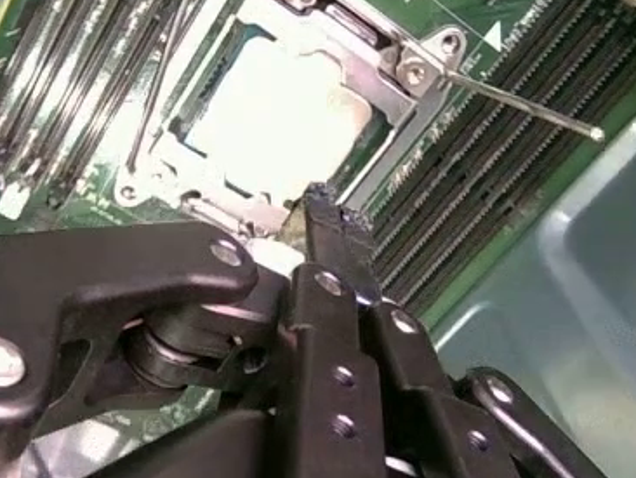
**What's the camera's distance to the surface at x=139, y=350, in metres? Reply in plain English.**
Approximately 0.105 metres.

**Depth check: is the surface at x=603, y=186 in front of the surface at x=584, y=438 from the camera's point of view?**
nope

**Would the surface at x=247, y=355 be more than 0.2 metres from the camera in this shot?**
nope

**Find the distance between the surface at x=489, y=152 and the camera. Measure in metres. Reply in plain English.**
Roughly 0.224 metres from the viewpoint.

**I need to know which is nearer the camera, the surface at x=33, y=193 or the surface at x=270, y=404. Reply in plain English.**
The surface at x=270, y=404.

